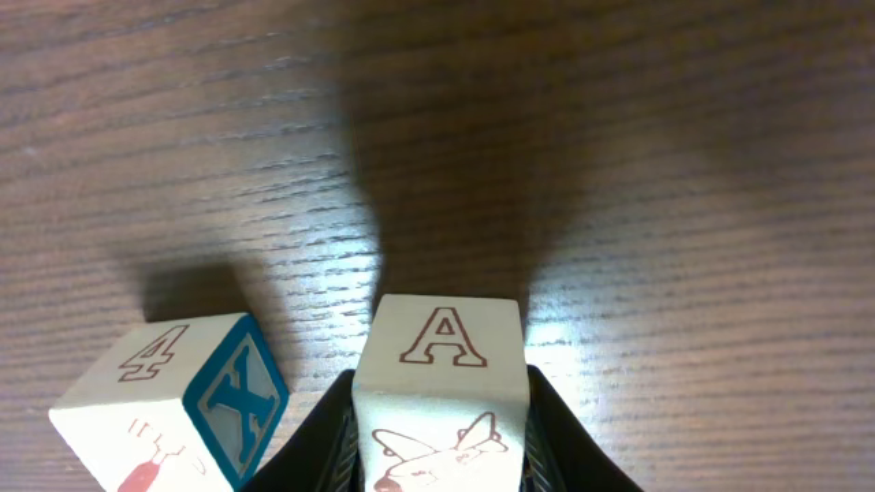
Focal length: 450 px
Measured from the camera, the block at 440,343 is 85 mm away.
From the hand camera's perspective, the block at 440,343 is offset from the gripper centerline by 19 mm up.
